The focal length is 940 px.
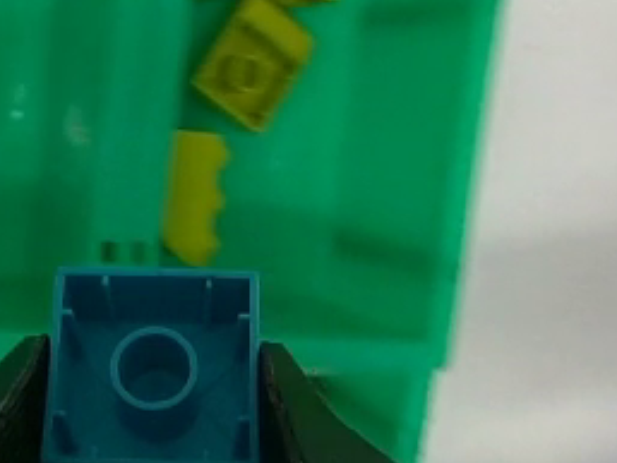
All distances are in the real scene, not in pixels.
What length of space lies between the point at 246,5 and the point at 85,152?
93mm

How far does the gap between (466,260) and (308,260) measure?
85 mm

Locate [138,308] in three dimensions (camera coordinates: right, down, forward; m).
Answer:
(-0.027, 0.012, 0.144)

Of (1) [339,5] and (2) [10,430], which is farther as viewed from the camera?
(1) [339,5]

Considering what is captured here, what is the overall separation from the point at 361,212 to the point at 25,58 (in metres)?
0.138

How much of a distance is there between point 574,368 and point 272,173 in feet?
0.652

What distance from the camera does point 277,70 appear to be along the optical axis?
1.155ft

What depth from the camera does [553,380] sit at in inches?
18.59

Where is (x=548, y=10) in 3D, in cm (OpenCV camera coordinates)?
(10.4, -9.7, 42.7)

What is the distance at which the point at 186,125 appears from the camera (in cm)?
35.1

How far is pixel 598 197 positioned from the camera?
0.462 meters

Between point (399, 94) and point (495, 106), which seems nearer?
point (399, 94)

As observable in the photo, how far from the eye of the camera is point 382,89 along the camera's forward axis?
14.23 inches

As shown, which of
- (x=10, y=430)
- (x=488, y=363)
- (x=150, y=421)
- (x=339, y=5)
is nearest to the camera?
(x=10, y=430)

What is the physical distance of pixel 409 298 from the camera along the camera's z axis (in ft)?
1.106

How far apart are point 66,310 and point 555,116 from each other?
342mm

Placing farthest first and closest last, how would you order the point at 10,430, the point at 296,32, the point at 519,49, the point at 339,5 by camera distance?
1. the point at 519,49
2. the point at 339,5
3. the point at 296,32
4. the point at 10,430

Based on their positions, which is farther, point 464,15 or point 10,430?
point 464,15

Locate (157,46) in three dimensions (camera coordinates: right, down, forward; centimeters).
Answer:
(-4.3, -5.3, 26.6)

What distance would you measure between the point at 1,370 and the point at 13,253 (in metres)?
0.214

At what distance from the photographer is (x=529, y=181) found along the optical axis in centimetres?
44.1

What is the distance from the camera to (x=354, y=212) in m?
0.373

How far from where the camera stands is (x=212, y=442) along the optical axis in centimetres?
13.6
